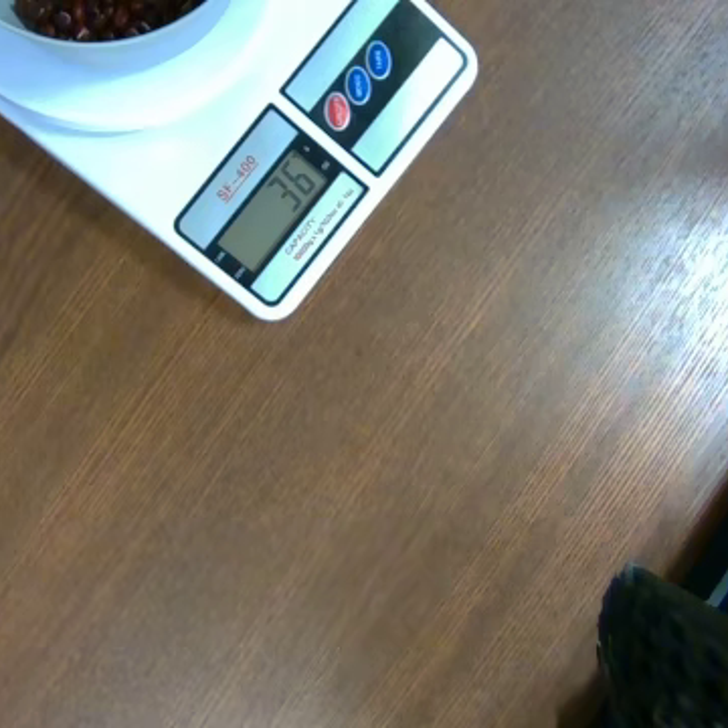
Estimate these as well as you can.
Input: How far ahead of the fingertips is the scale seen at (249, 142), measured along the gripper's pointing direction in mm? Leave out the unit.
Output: 220
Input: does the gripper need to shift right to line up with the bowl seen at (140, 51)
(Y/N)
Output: N
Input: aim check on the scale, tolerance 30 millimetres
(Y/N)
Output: N
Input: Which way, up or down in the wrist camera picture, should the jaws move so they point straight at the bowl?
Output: up
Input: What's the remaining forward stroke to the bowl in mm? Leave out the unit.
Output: 183
